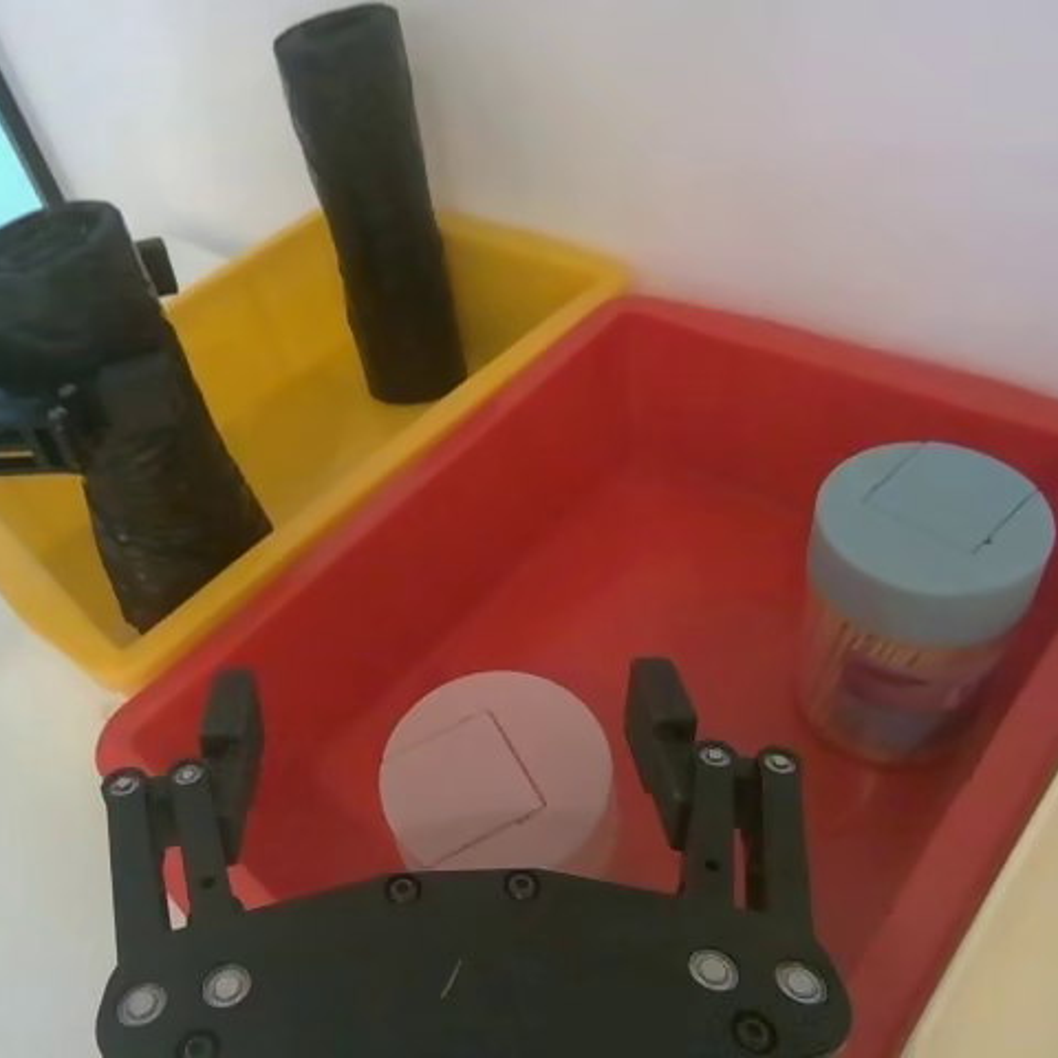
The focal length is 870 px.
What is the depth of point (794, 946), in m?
0.10
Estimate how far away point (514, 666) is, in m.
0.30
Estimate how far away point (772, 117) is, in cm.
26.2
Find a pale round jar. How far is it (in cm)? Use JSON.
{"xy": [494, 772], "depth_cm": 17.8}
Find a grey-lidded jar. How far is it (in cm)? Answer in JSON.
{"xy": [918, 574], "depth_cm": 18.9}
